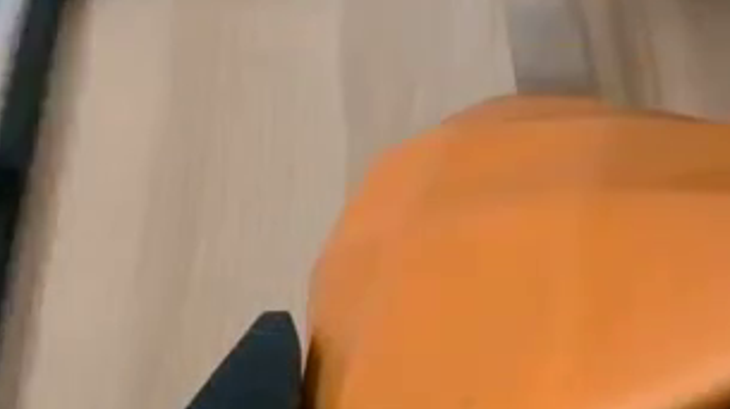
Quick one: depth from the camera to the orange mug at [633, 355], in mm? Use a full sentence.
The range from the camera to the orange mug at [633, 355] is 63 millimeters.
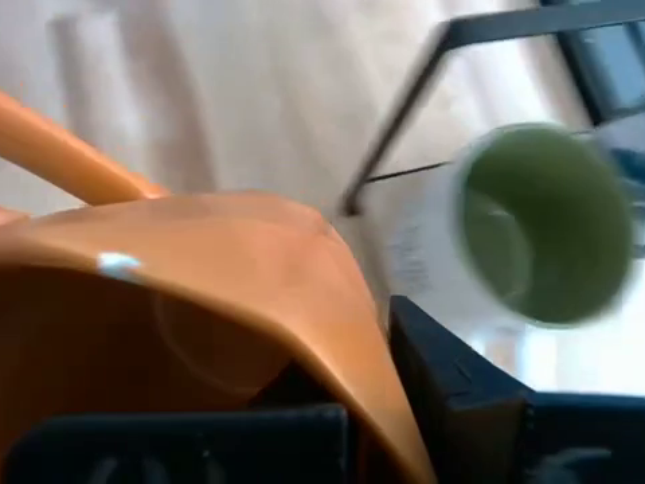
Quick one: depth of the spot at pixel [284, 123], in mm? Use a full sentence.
The range from the camera to the spot at pixel [284, 123] is 324 millimeters.
